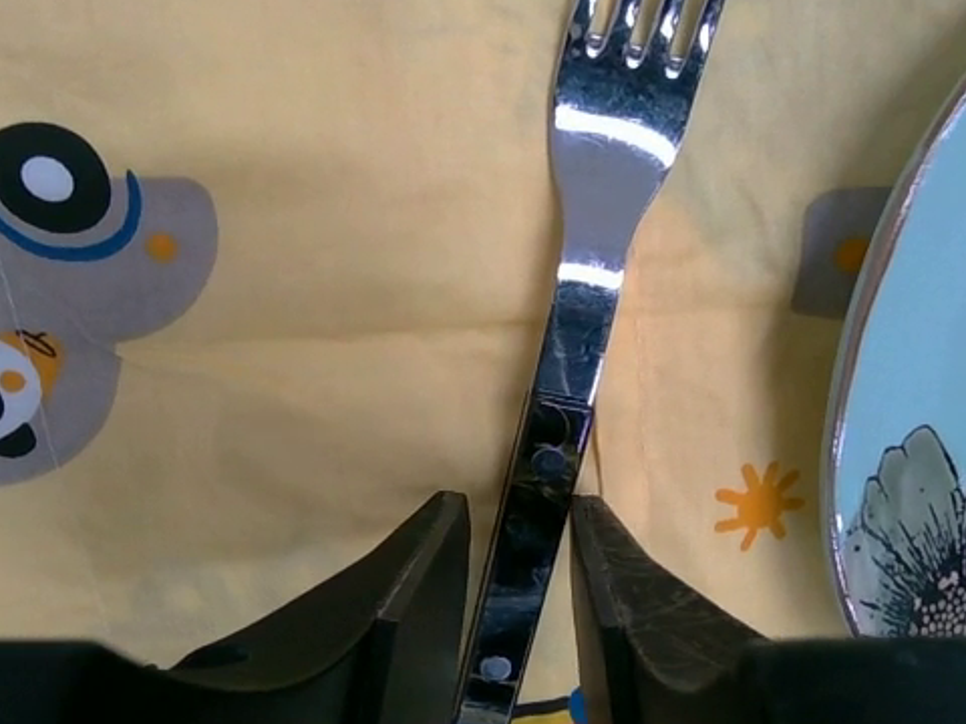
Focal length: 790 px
how far till the fingertips are even with the yellow cloth placemat at x=341, y=85
Use inches. Leave out the unit.
1.6
gripper to the fork at x=622, y=91: go left or go right?
right
By how much, and which way, is the yellow cloth placemat at x=341, y=85 off to the side of the gripper? Use inches. Leave out the unit. Use signs: + is right.
-1.1
Depth to the fork at x=622, y=91, please. Use inches. Leave out the unit.
5.2
